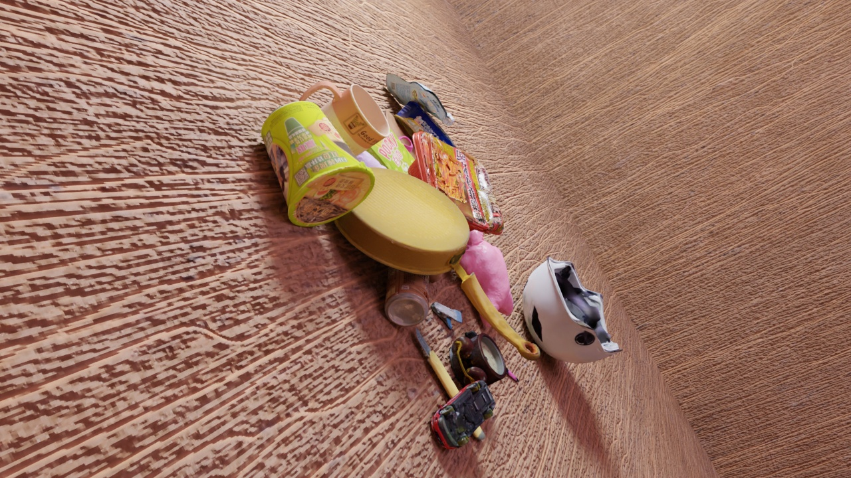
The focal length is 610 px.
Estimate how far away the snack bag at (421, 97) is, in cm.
125.8
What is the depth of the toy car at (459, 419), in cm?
79.9
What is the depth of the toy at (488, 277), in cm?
113.9
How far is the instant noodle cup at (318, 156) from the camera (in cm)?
73.3
